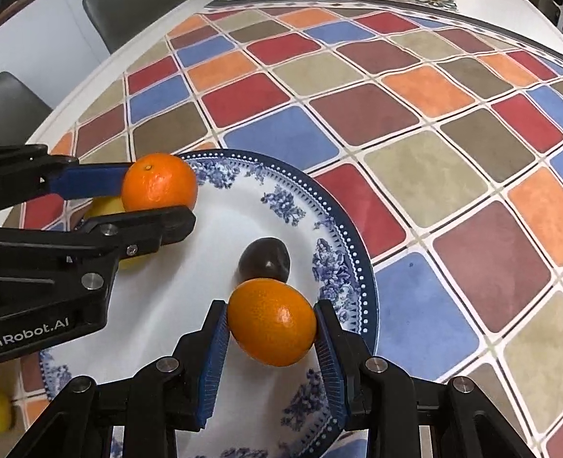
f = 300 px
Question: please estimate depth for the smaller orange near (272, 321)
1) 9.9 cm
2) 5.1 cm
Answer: 1

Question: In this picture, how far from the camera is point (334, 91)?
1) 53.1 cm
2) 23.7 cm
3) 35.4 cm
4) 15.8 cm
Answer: 2

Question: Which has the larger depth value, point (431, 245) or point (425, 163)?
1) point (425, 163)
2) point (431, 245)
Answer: 1

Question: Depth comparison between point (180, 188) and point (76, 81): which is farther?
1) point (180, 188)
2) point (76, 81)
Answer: 2

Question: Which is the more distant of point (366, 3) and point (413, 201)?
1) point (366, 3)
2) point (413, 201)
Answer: 1

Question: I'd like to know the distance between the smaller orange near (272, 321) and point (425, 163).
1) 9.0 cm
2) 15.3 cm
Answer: 2

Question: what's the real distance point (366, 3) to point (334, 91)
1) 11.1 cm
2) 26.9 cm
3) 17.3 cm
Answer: 2

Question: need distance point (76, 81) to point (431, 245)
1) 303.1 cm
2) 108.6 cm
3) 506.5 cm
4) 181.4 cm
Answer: 2

